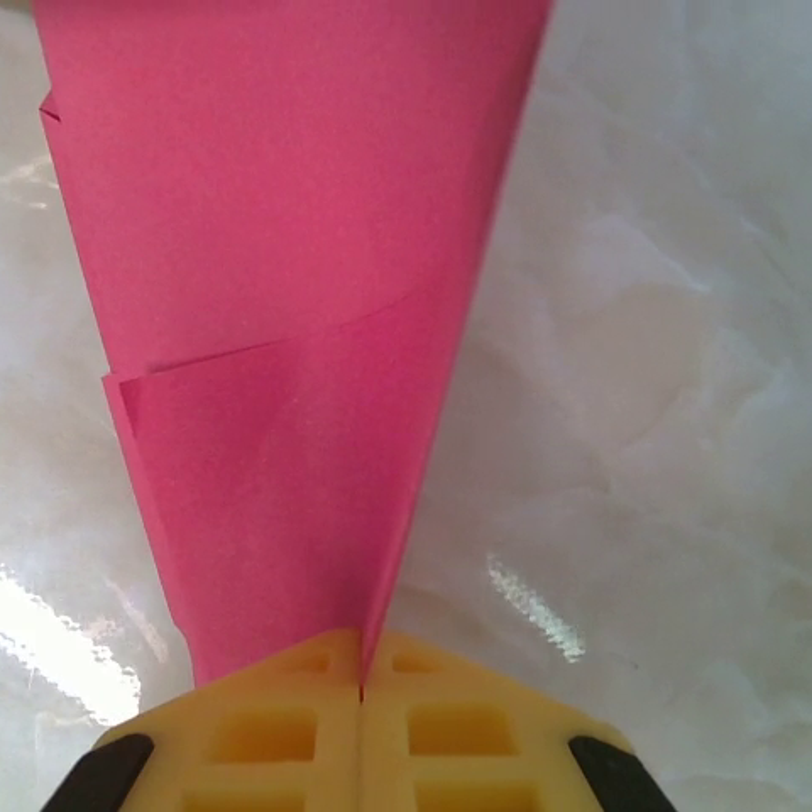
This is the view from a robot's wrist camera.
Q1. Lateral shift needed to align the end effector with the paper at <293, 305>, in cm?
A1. left by 1.1 centimeters

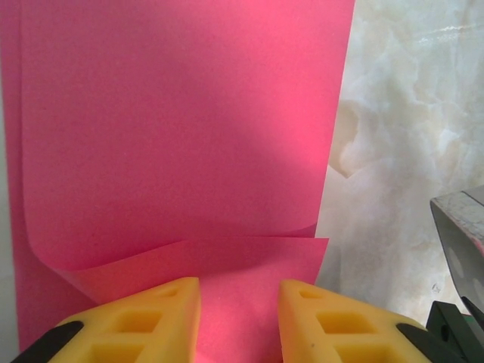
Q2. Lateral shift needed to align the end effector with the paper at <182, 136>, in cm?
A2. left by 1.6 centimeters

